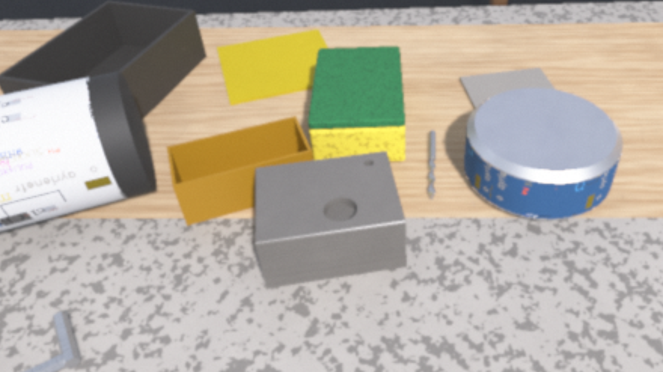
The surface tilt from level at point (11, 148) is 46 deg.
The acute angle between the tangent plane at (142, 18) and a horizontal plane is 90 deg.
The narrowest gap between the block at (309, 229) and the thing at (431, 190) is 0.02m.
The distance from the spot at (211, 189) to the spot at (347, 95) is 0.10m.
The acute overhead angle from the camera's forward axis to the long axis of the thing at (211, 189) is 78 deg.
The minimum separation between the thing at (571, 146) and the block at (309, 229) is 0.05m.
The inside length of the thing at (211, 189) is 0.07m.
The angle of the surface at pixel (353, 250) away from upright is 0 deg.
